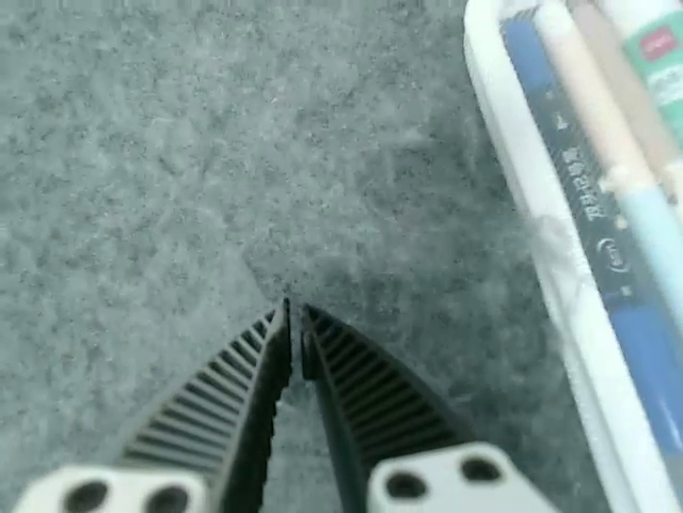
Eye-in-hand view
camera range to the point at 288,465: 14 centimeters
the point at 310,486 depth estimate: 14 centimeters
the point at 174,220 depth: 15 centimeters
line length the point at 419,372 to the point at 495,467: 6 centimeters
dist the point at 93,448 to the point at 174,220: 7 centimeters
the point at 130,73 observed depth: 17 centimeters
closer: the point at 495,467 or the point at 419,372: The point at 495,467
